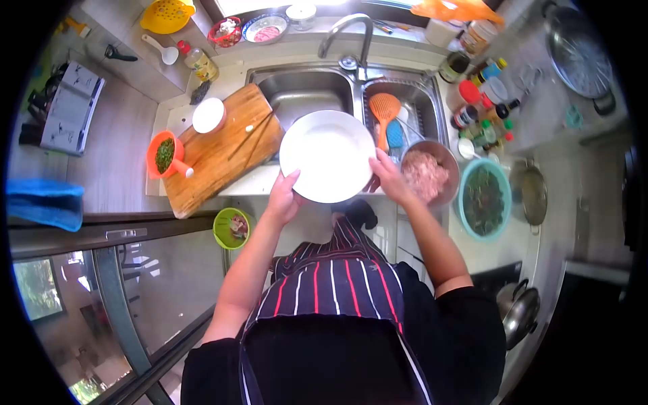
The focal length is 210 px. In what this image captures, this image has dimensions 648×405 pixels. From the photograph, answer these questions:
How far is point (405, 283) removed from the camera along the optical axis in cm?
26.4

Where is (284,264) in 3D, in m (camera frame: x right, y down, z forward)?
(-0.115, 0.194, 0.587)

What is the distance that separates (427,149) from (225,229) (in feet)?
4.09

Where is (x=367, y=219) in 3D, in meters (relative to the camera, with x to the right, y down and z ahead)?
(0.314, 0.146, 1.426)

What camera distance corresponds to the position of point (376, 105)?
2.444ft

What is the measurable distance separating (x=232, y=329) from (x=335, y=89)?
0.88 meters

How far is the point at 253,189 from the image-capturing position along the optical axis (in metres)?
0.70

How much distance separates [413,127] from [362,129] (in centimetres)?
51.9

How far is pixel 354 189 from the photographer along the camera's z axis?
1.388 ft

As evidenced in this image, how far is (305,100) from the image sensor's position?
0.84 metres

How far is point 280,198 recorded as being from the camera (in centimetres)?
41.0

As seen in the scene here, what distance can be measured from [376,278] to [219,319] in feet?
0.90

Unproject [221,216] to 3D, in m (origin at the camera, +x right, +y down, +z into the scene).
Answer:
(-0.669, 0.115, 1.250)

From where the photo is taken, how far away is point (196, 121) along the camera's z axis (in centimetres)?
59.2

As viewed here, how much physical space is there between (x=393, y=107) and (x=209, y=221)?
4.061ft

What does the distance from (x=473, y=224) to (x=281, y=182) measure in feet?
2.08

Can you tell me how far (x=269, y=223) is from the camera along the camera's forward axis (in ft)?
1.32

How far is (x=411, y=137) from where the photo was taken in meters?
0.80
